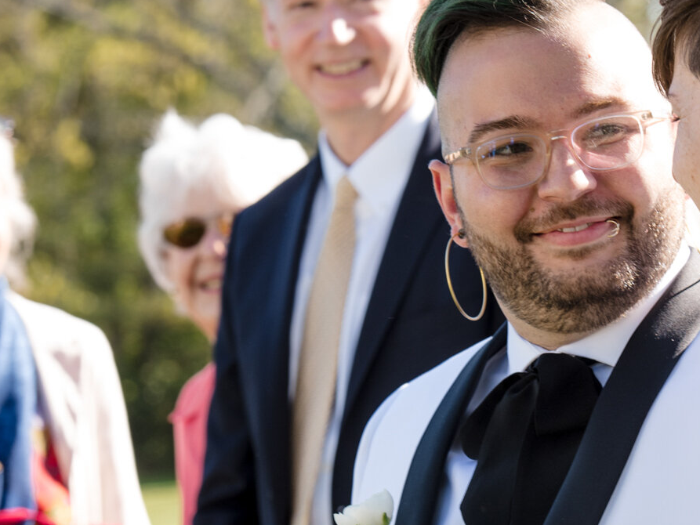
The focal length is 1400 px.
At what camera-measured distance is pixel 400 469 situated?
2.72m

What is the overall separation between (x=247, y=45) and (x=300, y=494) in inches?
666

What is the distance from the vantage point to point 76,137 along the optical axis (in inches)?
971

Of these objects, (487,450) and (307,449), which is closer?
(487,450)

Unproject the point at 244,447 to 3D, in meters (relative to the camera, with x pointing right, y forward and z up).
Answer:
(-0.28, 3.76, -0.49)

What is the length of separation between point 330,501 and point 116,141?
22.5 m

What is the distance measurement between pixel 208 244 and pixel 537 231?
246 cm

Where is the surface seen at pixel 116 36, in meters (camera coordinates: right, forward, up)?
(-3.37, 20.61, 3.28)

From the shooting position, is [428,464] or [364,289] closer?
[428,464]

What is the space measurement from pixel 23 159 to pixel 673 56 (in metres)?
23.0

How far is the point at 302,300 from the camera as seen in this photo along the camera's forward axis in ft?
12.4

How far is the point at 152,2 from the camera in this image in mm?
19960

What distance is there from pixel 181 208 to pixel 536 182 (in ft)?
8.25

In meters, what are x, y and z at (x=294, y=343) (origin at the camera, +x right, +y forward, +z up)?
(-0.15, 3.74, -0.22)

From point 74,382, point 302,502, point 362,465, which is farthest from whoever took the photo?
point 74,382

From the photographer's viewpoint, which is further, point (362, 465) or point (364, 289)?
point (364, 289)

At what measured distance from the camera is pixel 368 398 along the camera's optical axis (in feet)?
11.2

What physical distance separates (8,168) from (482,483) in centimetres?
276

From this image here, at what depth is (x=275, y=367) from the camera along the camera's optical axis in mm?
3655

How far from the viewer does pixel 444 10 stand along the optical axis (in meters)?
2.55

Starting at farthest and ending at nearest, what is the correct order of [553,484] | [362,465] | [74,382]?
[74,382] → [362,465] → [553,484]

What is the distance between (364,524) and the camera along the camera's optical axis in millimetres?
2304

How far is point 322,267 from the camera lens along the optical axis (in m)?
3.72
